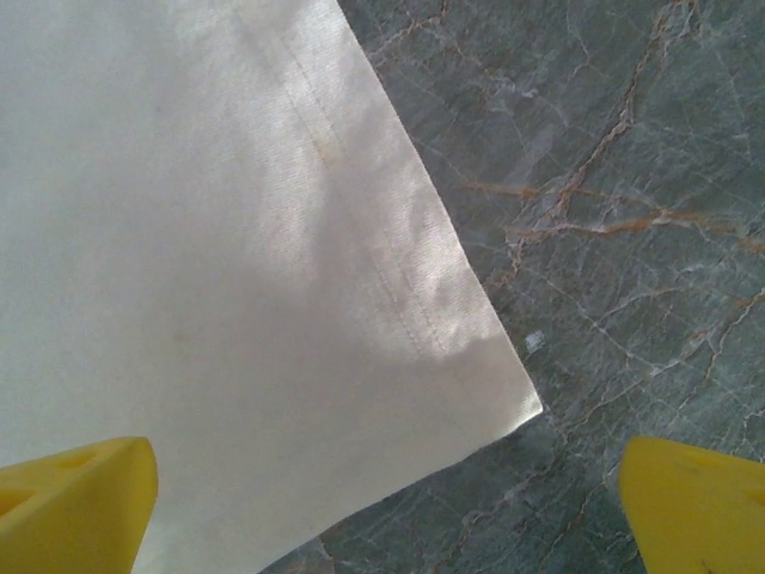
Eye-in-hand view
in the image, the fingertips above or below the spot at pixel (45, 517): Above.
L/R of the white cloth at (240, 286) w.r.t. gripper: Left.
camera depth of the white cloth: 5 in.
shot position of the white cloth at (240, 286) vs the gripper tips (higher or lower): Higher.
